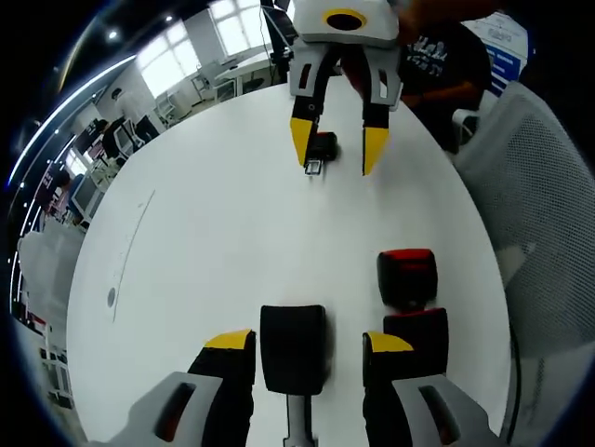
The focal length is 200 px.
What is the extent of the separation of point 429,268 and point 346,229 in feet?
0.302

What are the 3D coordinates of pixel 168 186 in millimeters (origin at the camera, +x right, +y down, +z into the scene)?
(-269, -98, 309)

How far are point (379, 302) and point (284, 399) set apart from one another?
0.122 m

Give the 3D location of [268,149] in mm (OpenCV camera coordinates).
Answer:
(-61, -140, 291)

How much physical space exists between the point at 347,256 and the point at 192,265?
0.589 feet

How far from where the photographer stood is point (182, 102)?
2741 mm

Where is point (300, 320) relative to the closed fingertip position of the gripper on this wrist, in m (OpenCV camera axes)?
(-0.007, 0.003, 0.020)

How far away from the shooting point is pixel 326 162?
9.89 inches

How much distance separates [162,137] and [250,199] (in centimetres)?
61.2

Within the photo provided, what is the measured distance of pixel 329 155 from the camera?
246 mm

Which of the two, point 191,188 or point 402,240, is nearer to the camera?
point 402,240

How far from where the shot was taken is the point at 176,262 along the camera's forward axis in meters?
0.218

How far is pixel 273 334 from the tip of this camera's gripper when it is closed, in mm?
35

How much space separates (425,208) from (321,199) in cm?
12.2

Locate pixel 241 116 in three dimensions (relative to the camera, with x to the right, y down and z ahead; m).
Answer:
(-0.155, -0.286, 0.391)

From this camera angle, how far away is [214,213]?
243 mm

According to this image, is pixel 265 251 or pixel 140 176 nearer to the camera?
pixel 265 251

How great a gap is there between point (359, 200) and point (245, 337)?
179 millimetres

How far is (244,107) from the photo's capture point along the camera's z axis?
42.5 cm

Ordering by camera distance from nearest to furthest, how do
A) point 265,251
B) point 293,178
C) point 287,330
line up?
point 287,330 < point 265,251 < point 293,178

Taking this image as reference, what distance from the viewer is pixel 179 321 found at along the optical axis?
7.00 inches

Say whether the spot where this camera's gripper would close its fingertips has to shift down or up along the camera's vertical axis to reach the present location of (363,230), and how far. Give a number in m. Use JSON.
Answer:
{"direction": "up", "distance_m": 0.065}

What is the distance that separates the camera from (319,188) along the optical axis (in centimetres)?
23.1

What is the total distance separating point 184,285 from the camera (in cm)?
19.9

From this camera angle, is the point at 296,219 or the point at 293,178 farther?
the point at 293,178

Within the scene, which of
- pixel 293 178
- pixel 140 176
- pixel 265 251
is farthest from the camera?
pixel 140 176

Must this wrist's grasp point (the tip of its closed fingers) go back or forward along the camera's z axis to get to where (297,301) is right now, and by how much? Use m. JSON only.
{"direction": "forward", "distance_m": 0.056}
